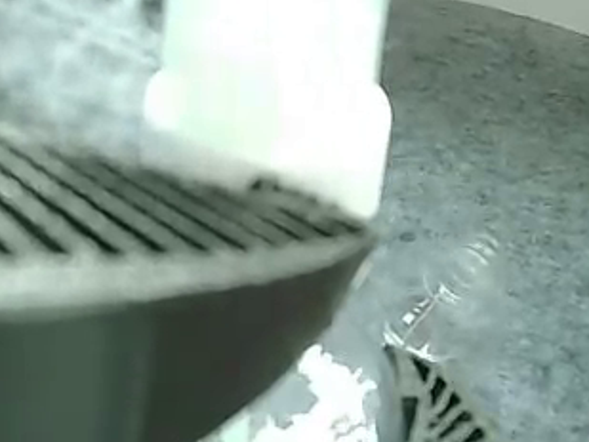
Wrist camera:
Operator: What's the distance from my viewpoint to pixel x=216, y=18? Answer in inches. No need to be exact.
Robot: Approx. 3 inches
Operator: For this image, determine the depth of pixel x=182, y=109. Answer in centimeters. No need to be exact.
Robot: Approx. 7 centimeters
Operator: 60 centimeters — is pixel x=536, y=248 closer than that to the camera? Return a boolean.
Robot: True
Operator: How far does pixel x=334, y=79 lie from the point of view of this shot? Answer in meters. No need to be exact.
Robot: Approx. 0.07 meters
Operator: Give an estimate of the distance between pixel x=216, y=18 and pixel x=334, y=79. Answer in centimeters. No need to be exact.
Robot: Approx. 1 centimeter
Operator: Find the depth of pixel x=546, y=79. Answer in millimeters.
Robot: Approx. 392 millimeters
